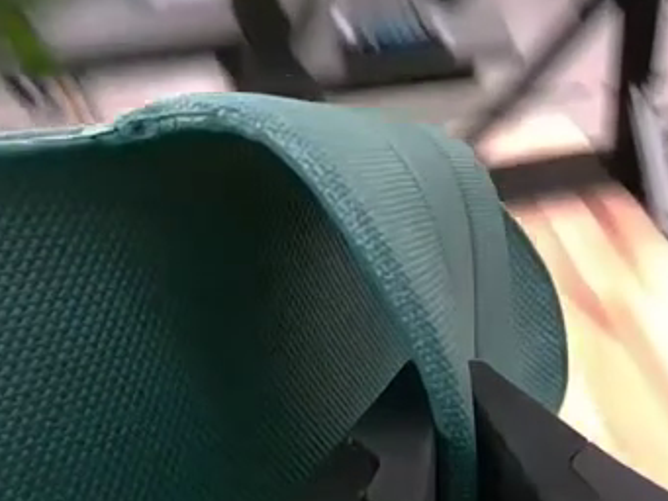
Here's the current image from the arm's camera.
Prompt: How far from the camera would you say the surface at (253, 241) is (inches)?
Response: 5.0 inches

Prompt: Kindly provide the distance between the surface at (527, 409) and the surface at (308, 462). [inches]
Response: 2.6 inches

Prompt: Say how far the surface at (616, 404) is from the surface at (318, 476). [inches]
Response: 20.9 inches

